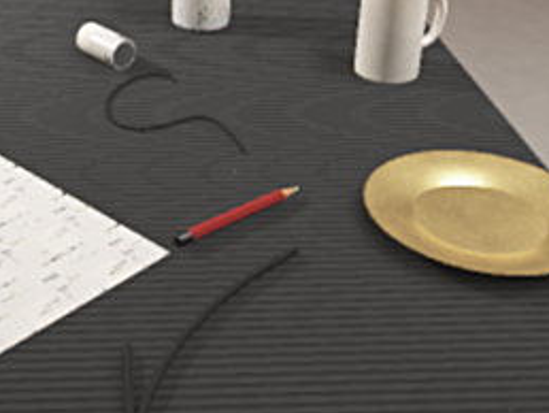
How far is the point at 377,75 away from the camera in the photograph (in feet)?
3.400

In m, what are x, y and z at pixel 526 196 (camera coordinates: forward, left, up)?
(0.847, -0.205, 0.010)

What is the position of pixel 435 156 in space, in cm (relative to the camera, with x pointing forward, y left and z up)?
(87.9, -13.8, 4.5)

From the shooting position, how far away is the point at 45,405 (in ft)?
1.973

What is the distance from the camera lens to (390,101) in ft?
3.282

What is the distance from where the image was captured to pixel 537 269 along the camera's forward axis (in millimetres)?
744

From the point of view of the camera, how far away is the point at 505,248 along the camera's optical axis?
0.782 meters

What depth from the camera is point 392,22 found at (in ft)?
3.290

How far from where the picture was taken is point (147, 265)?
0.732m

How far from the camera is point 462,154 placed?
0.885 metres

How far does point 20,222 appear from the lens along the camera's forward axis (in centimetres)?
76.6
